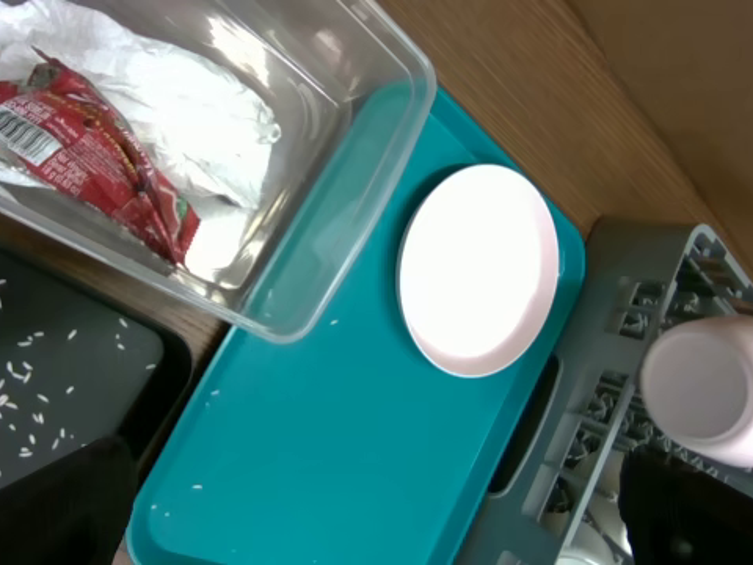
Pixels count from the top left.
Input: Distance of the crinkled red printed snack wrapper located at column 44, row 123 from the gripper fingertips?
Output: approximately 0.243 m
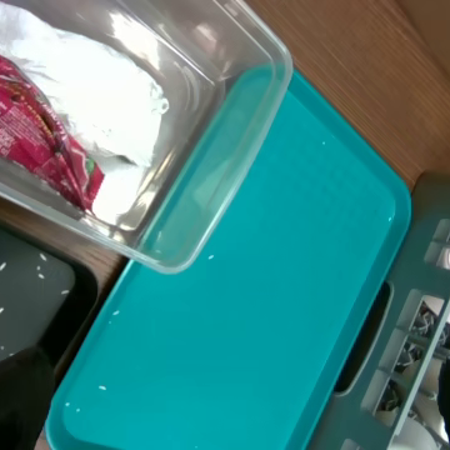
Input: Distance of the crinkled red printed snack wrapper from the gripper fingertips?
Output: approximately 0.242 m
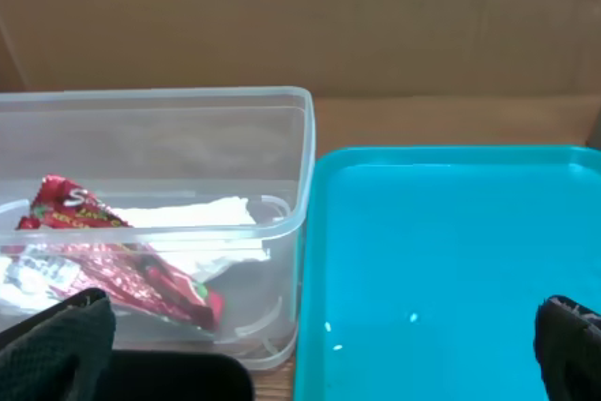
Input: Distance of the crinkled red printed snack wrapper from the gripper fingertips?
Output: approximately 0.200 m
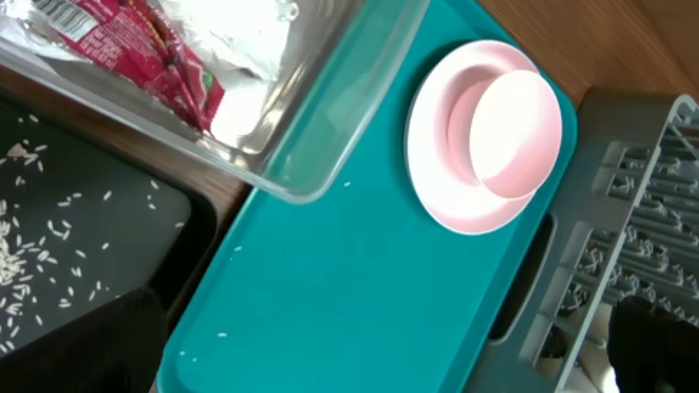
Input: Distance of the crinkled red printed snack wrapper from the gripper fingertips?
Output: approximately 0.242 m
